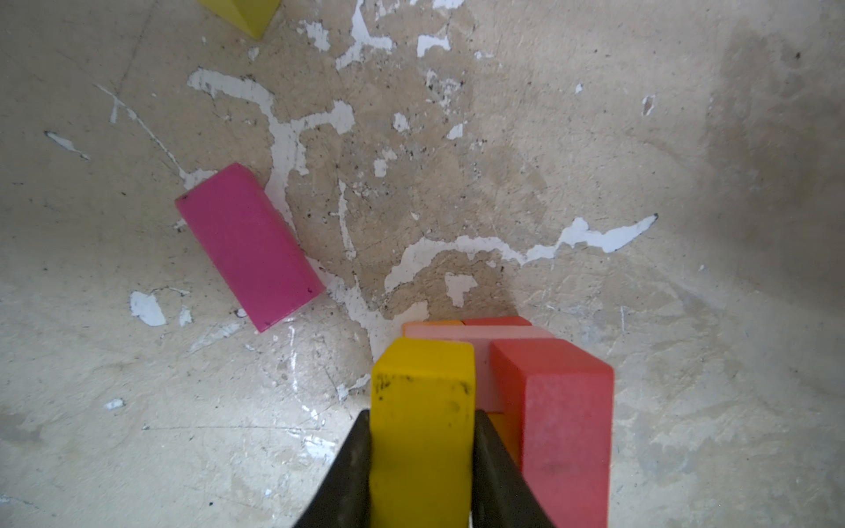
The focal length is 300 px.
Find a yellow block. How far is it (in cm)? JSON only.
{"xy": [423, 374], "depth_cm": 7.7}
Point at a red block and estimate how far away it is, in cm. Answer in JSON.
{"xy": [562, 412], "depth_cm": 8.8}
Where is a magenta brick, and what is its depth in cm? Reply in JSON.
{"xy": [249, 246], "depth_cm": 12.0}
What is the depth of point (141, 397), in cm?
13.3
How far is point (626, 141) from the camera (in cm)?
15.0
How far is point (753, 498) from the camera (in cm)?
16.7
